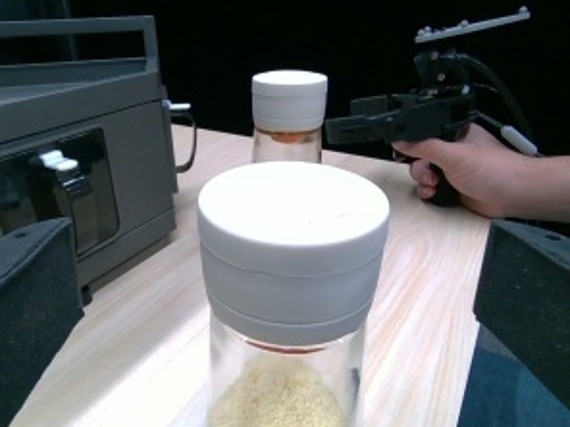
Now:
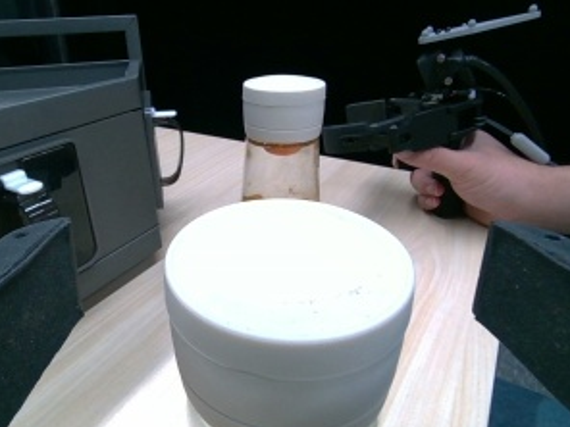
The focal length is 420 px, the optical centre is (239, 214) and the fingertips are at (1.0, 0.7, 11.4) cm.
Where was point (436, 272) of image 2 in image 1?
[428, 252]
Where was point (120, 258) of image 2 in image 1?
[140, 236]
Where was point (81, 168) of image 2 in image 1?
[108, 151]
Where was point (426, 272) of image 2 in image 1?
[420, 251]
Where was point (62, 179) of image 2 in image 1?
[92, 162]
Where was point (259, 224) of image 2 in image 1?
[267, 177]
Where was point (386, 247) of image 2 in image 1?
[367, 191]
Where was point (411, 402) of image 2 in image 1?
[401, 358]
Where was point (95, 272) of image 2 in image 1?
[117, 247]
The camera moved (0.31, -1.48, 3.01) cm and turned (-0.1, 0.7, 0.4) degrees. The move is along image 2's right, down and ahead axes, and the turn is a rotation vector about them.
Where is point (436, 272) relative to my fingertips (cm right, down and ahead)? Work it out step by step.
In image 1: (428, 252)
Lens distortion: small
With the camera's turn undone = (428, 252) rotated by (0.1, -0.7, -0.4) degrees = (422, 250)
Shift in y = 250 - 272 = -22 px
Pixels from centre = 250 - 214 = 36 px
Depth = (focal length * move down - pixels from centre * move ahead) / shift = (420 * (-1.48) - 36 * 3.01) / (-22) = (-621.6 - 108.36) / (-22) = -729.96 / (-22) = 33.2 cm
Right of the camera = (x - centre x) * depth / focal length = (436 - 239) * 33.2 / 420 = 15.6 cm
Down from the camera = (y - centre y) * depth / focal length = (272 - 214) * 33.2 / 420 = 4.6 cm
Offset = (right, down, depth) - fingertips = (15.6, 4.6, 33.2) - (1.0, 0.7, 11.4) = (14.6, 3.9, 21.8) cm
Is that point where the fingertips would close? no
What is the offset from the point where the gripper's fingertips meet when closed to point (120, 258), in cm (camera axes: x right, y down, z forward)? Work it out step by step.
In image 1: (140, 236)
Lens distortion: small
With the camera's turn undone = (140, 236) rotated by (0.1, -0.7, -0.4) degrees = (135, 236)
Shift in y = 236 - 258 = -22 px
Pixels from centre = 236 - 214 = 22 px
Depth = (focal length * move down - pixels from centre * move ahead) / shift = (420 * (-1.48) - 22 * 3.01) / (-22) = (-621.6 - 66.22) / (-22) = -687.82 / (-22) = 31.3 cm
Right of the camera = (x - centre x) * depth / focal length = (120 - 239) * 31.3 / 420 = -8.9 cm
Down from the camera = (y - centre y) * depth / focal length = (258 - 214) * 31.3 / 420 = 3.3 cm
Offset = (right, down, depth) - fingertips = (-8.9, 3.3, 31.3) - (1.0, 0.7, 11.4) = (-9.9, 2.6, 19.9) cm
Is that point where the fingertips would close? no
